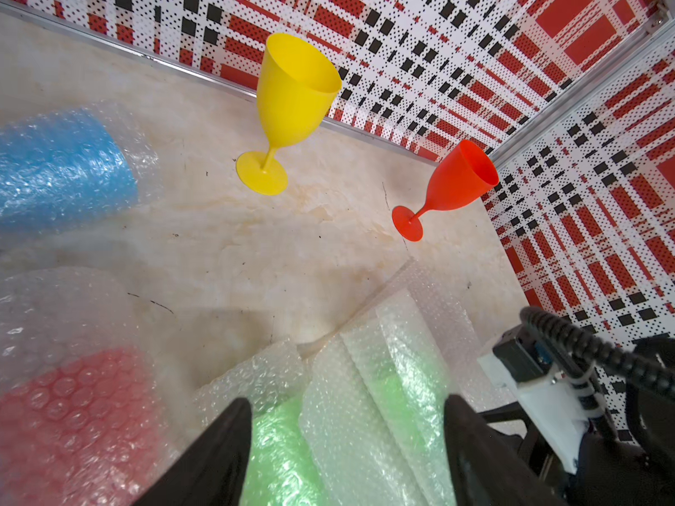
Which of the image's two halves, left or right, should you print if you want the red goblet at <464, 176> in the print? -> Right
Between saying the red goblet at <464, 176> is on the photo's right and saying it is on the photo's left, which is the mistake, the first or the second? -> The second
